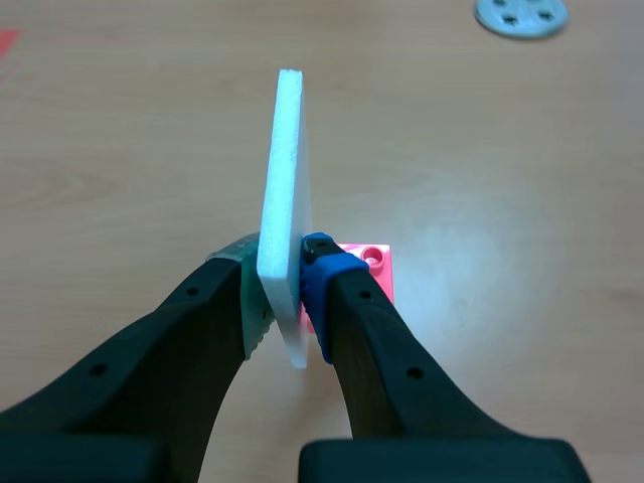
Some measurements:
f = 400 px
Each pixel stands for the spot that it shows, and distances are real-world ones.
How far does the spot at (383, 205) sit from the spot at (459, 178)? A string stretched from the spot at (459, 178) to the spot at (383, 205) would measure 5.6 centimetres.
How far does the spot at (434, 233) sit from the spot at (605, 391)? A string stretched from the spot at (605, 391) to the spot at (434, 233) would measure 11.6 centimetres.
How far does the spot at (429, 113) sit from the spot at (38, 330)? A string stretched from the spot at (38, 330) to the spot at (429, 113) would measure 28.9 centimetres.
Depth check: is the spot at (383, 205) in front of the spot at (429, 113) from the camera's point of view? yes
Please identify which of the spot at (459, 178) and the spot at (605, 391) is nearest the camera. Of the spot at (459, 178) and the spot at (605, 391), nearest the camera position is the spot at (605, 391).
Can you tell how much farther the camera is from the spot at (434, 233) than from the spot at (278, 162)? Relative to the camera, the spot at (434, 233) is deeper than the spot at (278, 162) by 13.9 centimetres.
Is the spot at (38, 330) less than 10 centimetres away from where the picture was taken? no
